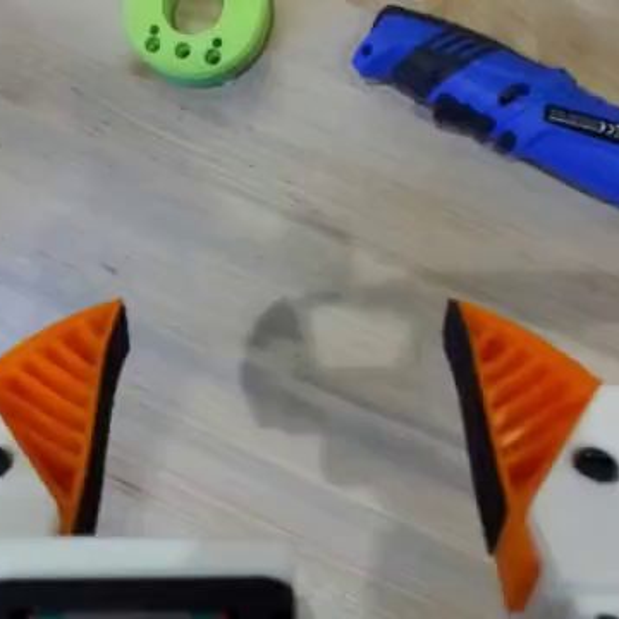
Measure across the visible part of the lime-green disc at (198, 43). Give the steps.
Real span: about 8.1 cm
Opposite edges: (131, 43), (265, 43)
Span in the image = 265 - 131 = 134 px
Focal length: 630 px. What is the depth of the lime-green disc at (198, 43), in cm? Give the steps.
Distance from the camera = focal length * real span / span in the image = 630 * 8.1 / 134 = 38.1 cm
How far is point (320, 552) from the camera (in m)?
0.40
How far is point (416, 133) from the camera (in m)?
0.39
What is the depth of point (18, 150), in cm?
41.3
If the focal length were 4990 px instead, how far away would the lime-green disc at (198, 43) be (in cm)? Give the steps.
Distance from the camera = focal length * real span / span in the image = 4990 * 8.1 / 134 = 301.6 cm
